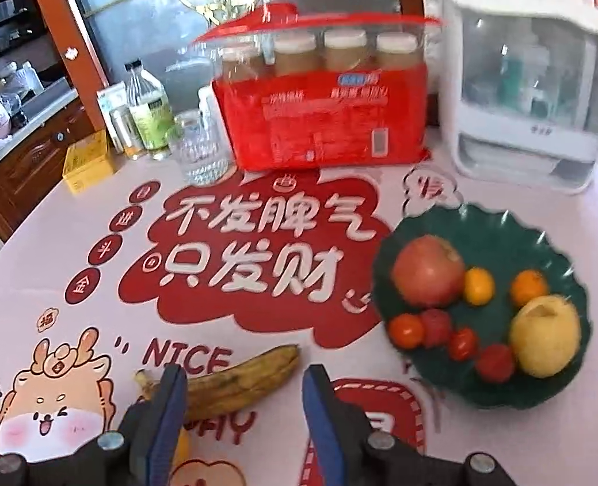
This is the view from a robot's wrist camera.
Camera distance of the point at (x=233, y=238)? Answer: It's about 42.6 centimetres away.
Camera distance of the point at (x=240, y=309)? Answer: It's about 34.8 centimetres away.
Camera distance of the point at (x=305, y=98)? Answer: It's about 43.1 centimetres away.
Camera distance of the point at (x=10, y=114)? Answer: It's about 109.6 centimetres away.
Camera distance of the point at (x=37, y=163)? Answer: It's about 122.6 centimetres away.
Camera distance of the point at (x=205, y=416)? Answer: It's about 25.0 centimetres away.
